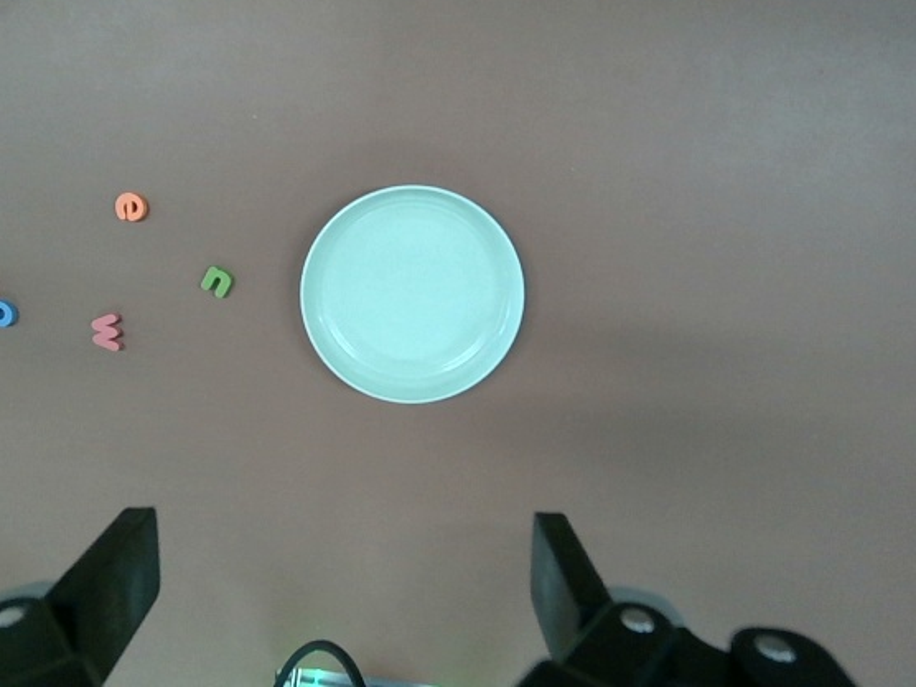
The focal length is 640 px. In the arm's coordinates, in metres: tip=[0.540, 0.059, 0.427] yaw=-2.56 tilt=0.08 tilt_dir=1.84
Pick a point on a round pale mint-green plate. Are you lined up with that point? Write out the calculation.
Round pale mint-green plate: pixel (412, 279)
Going straight down, the gripper lands at: (388, 269)
Error right in the image ~ 0.021 m
Error up in the image ~ -0.009 m
Image right, in the arm's axes = (cos(yaw), sin(yaw)) = (cos(-2.56), sin(-2.56)) = (-0.836, -0.549)
Image up, in the arm's axes = (-sin(yaw), cos(yaw)) = (0.549, -0.836)
Move = error right * image right + error up * image up = 0.021 * (-0.836, -0.549) + (-0.009) * (0.549, -0.836) = (-0.022, -0.004) m
Target = tip + move = (0.540, 0.059) + (-0.022, -0.004) = (0.518, 0.055) m
Distance to move = sqrt((-0.022)**2 + (-0.004)**2) = 0.022 m
Lined up (within 0.02 m)? 0.022 >= 0.02, so no
